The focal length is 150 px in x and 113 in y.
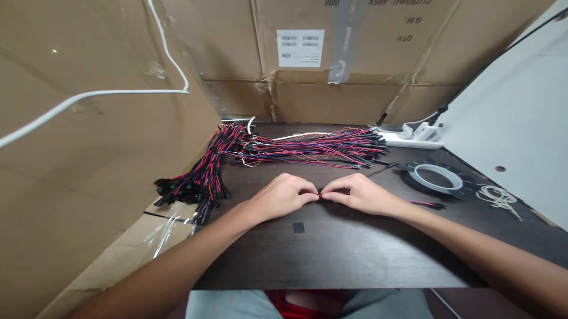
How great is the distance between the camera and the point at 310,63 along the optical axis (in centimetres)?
33.8

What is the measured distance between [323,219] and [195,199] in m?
0.237

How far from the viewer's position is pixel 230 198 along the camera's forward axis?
1.000 feet

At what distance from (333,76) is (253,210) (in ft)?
1.407

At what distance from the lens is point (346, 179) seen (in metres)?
0.234

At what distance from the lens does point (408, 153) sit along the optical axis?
1.221ft

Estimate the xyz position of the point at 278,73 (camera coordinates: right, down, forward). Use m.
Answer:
(-0.013, -0.296, 0.374)

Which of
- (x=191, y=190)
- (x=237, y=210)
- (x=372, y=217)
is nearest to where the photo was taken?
(x=237, y=210)

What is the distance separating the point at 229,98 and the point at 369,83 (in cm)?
41.0

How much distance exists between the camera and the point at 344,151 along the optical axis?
0.364 meters

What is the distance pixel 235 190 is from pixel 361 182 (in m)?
0.244

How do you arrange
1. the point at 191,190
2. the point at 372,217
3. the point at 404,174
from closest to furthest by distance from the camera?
1. the point at 372,217
2. the point at 191,190
3. the point at 404,174

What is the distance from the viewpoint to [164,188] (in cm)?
27.9

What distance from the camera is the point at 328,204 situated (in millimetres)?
272

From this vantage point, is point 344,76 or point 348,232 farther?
point 344,76

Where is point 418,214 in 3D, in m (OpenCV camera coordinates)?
(0.183, 0.100, 0.190)

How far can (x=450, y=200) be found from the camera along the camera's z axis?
266mm

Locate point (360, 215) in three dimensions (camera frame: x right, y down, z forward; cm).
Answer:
(13.5, 12.9, 25.2)

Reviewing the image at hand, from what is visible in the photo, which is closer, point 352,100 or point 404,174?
point 404,174

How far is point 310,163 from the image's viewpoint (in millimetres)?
358

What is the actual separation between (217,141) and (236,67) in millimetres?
261

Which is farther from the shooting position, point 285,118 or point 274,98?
point 285,118

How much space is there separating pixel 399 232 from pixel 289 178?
21.0 cm
